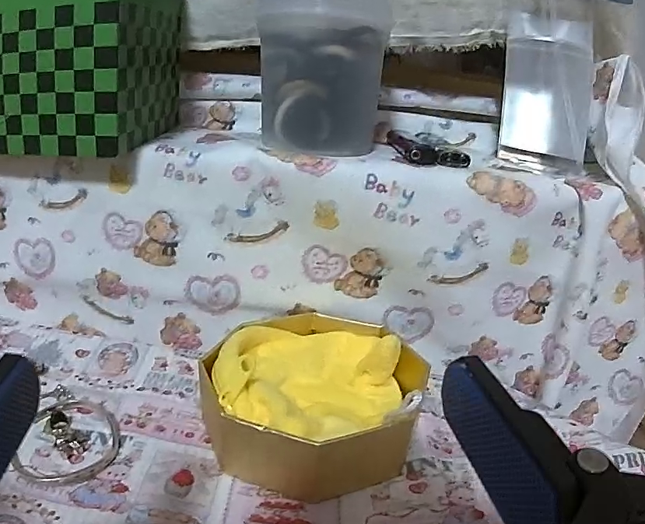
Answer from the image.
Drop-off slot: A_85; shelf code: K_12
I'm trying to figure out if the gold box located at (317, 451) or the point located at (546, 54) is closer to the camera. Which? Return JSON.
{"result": "gold box"}
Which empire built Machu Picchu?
The Inca Empire built Machu Picchu.
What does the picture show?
It shows a gold box with yellow cloth inside, between two dark gripper fingers, with other containers behind it on bear-print fabric.
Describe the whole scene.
Several containers and small items sit on fabric printed with teddy bears, hearts and other cute designs. A gold box holding yellow cloth is in front, with a silver ring-shaped item to its left, while a checkered box and two clear or cloudy containers stand behind. Dark gripper fingers show at the left and right edges.
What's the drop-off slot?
A_85
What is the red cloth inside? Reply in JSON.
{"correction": "the cloth is yellow, not red", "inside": "gold box"}
